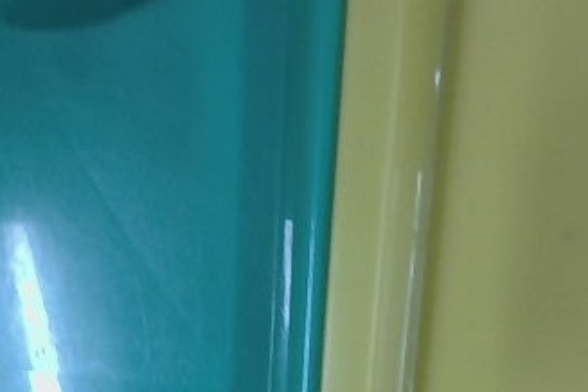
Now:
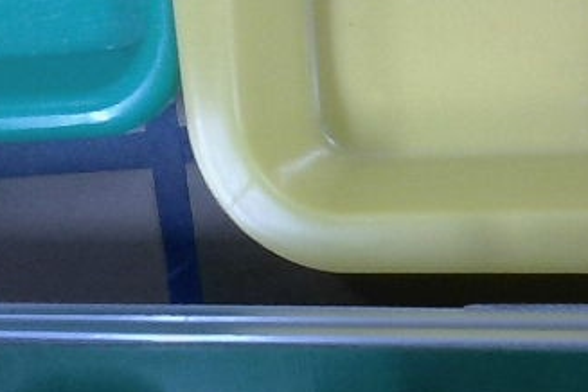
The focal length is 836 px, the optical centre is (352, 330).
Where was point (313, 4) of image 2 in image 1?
out of view
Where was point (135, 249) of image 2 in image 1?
out of view
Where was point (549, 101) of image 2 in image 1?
out of view
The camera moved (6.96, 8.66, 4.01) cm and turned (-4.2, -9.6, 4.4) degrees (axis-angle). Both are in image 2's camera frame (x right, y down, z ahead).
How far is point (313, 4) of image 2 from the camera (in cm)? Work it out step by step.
Match in image 1: out of view, so can't triangulate
Estimated depth ≈ 20.5 cm
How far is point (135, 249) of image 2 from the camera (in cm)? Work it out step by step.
Match in image 1: out of view, so can't triangulate
Estimated depth ≈ 24.2 cm
